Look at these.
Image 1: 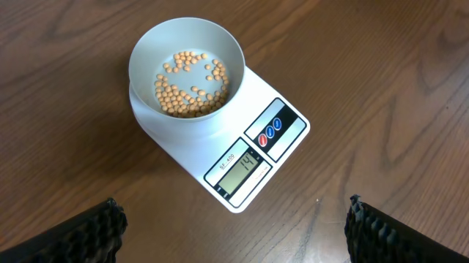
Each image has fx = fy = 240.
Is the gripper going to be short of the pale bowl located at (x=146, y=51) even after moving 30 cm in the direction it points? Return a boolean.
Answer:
false
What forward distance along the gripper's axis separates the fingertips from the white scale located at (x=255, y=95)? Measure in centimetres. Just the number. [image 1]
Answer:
22.8
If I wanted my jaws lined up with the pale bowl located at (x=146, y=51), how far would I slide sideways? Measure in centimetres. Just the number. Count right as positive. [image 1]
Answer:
-9.8
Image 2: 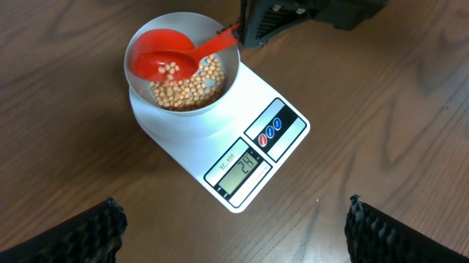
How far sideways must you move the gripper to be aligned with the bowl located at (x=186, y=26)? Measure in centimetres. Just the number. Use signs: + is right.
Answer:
-5.6
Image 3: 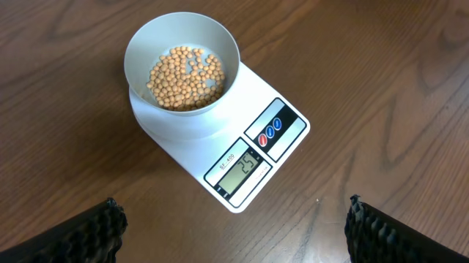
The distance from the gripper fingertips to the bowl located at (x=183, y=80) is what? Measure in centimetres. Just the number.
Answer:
22.0
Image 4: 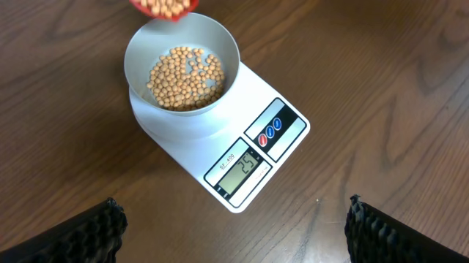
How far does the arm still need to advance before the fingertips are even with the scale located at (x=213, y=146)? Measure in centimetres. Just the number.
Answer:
17.9
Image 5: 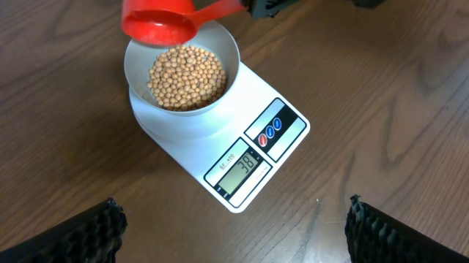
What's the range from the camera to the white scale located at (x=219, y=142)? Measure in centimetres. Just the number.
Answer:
28.9
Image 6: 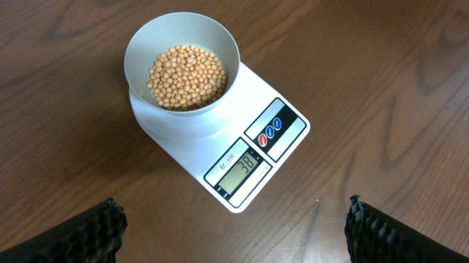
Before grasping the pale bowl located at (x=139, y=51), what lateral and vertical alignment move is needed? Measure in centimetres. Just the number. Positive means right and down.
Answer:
[-10.6, -3.8]
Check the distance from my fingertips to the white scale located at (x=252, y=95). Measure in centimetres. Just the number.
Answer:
22.9
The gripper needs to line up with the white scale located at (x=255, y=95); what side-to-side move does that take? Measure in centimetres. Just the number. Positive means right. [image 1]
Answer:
2.6
